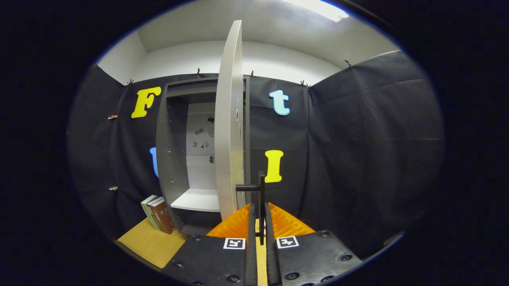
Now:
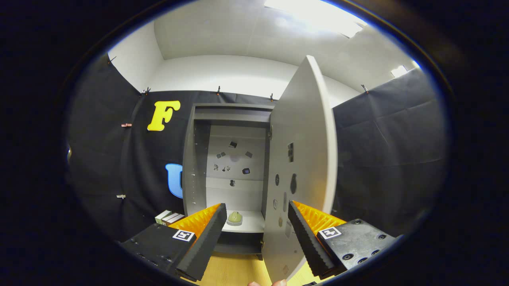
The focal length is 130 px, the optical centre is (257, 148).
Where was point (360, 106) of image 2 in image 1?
[345, 80]
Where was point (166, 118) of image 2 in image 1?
[148, 104]
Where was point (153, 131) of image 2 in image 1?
[136, 118]
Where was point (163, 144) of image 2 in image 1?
[147, 129]
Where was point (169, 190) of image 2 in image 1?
[155, 174]
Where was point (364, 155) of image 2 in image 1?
[352, 129]
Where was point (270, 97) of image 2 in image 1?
[251, 74]
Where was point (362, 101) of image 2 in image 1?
[346, 76]
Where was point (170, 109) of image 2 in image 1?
[151, 95]
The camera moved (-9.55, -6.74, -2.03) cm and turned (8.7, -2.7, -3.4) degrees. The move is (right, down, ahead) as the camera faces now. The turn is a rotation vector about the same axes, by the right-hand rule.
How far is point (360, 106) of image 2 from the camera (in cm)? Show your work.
Match in image 1: (345, 80)
Lens distortion: too large to triangulate
Depth by eye: about 82.5 cm
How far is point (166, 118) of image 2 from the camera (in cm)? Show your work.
Match in image 1: (148, 104)
Lens distortion: too large to triangulate
Depth by eye: about 85.6 cm
